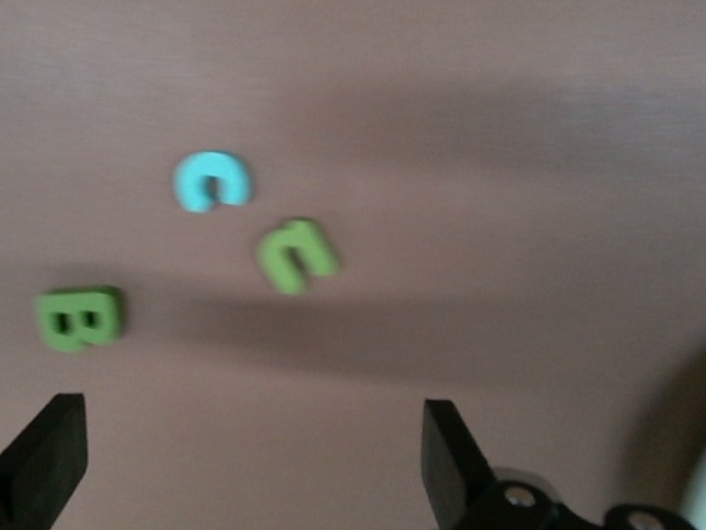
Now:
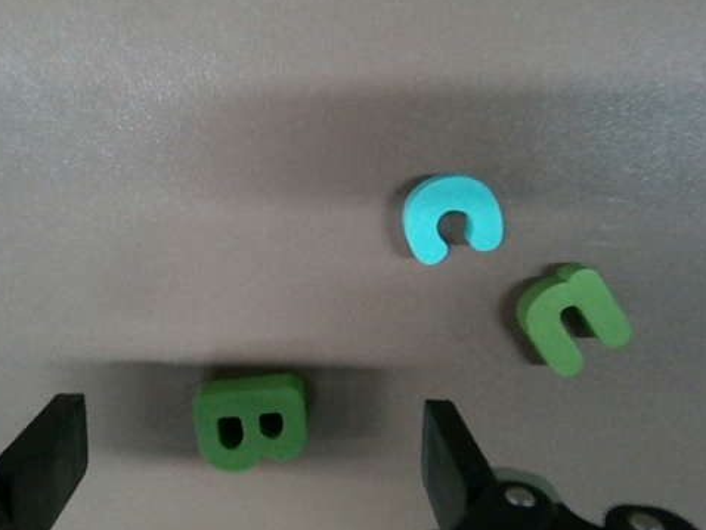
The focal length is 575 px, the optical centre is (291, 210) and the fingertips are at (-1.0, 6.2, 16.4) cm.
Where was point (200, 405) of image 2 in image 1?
[39, 302]
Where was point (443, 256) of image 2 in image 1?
[205, 207]
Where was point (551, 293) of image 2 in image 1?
[279, 237]
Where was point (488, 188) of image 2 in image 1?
[230, 161]
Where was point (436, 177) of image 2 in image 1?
[200, 153]
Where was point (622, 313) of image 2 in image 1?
[326, 253]
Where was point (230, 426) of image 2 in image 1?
[60, 319]
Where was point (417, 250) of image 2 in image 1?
[187, 203]
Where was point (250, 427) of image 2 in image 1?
[74, 320]
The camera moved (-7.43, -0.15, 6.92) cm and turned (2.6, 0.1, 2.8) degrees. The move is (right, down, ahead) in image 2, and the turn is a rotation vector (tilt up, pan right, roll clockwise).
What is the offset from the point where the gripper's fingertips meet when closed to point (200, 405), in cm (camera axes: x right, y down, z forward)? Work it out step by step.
Match in image 1: (39, 302)
Lens distortion: small
Corrected for the turn = (39, 302) rotated by (-2.6, -0.1, -2.8) degrees = (41, 341)
Shift in x = 41 - 200 = -159 px
Pixels from centre = 41 - 291 = -250 px
Depth = (focal length * move right - pixels from centre * move ahead) / shift = (575 * (-7.43) - (-250) * 6.92) / (-159) = (-4272.25 - (-1730)) / (-159) = -2542.25 / (-159) = 16.0 cm
Right of the camera = (x - centre x) * depth / focal length = (200 - 291) * 16.0 / 575 = -2.5 cm
Down from the camera = (y - centre y) * depth / focal length = (405 - 210) * 16.0 / 575 = 5.4 cm
From the fingertips = (right, down, depth) - fingertips = (-2.5, 5.4, 16.0) - (-1.0, 6.2, 16.4) = (-1.5, -0.8, -0.4) cm
Between the fingers? yes
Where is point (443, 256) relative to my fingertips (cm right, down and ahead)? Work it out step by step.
Match in image 1: (205, 207)
Lens distortion: small
Corrected for the turn = (205, 207) rotated by (-2.6, -0.1, -2.8) degrees = (204, 237)
Shift in x = 204 - 443 = -239 px
Pixels from centre = 204 - 291 = -87 px
Depth = (focal length * move right - pixels from centre * move ahead) / shift = (575 * (-7.43) - (-87) * 6.92) / (-239) = (-4272.25 - (-602.04)) / (-239) = -3670.21 / (-239) = 15.4 cm
Right of the camera = (x - centre x) * depth / focal length = (443 - 291) * 15.4 / 575 = 4.1 cm
Down from the camera = (y - centre y) * depth / focal length = (256 - 210) * 15.4 / 575 = 1.2 cm
From the fingertips = (right, down, depth) - fingertips = (4.1, 1.2, 15.4) - (-1.0, 6.2, 16.4) = (5.1, -5.0, -1.0) cm
Between the fingers? no
